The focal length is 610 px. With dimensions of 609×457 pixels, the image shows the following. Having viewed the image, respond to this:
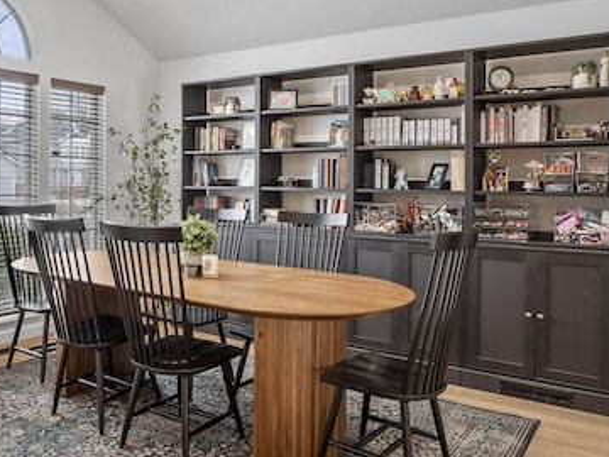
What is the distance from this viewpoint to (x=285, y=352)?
2622 millimetres

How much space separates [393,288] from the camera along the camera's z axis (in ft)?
9.64

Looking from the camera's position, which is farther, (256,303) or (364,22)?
(364,22)

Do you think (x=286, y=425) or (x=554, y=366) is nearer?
(x=286, y=425)

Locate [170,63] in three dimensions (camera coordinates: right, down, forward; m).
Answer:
(-1.30, -1.59, 5.69)

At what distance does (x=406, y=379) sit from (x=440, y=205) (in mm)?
2256

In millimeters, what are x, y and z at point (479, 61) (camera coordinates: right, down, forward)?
(1109, -1080, 4075)

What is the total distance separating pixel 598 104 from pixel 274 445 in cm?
287

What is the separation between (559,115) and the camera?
13.4ft

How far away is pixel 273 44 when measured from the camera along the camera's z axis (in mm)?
5124

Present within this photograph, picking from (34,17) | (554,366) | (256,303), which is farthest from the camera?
(34,17)

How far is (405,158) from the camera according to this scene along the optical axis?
15.2ft

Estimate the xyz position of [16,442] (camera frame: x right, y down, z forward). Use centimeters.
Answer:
(-137, 102, 279)

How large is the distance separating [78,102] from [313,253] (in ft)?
8.64

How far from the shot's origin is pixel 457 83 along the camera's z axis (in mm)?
4194

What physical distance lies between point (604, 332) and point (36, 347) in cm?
372

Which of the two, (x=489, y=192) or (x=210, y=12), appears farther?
(x=210, y=12)

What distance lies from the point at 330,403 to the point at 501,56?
2.63 meters

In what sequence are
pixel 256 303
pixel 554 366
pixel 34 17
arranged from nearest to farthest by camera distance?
pixel 256 303 → pixel 554 366 → pixel 34 17

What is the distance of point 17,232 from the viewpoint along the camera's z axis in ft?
13.1

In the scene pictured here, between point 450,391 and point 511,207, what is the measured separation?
49.1 inches

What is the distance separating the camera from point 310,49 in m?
4.97

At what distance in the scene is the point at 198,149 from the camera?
5.41m
